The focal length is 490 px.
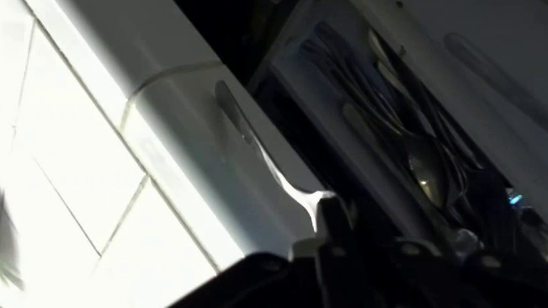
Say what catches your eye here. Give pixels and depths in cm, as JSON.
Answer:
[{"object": "utensil", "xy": [259, 149], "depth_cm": 22.6}]

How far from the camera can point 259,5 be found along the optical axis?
372 millimetres

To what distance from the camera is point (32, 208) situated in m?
0.371

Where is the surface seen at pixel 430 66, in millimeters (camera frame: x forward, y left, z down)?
(298, -94, -52)

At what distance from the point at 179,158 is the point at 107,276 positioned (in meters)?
0.140

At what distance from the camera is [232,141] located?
0.235 metres

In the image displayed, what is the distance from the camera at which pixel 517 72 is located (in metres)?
0.294

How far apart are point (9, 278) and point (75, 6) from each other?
0.338m

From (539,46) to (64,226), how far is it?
0.325 m

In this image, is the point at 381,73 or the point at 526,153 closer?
the point at 526,153

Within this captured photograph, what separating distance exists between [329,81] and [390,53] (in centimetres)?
5.8

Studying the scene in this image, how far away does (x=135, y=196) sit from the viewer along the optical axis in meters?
0.265

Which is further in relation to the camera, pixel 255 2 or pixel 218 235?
pixel 255 2

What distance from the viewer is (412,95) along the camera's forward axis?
323 millimetres

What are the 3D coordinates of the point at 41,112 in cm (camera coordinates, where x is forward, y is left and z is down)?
(30.6, 14.8, -2.6)

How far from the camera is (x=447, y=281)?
10.7 cm

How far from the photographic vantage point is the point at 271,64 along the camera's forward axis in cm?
36.2
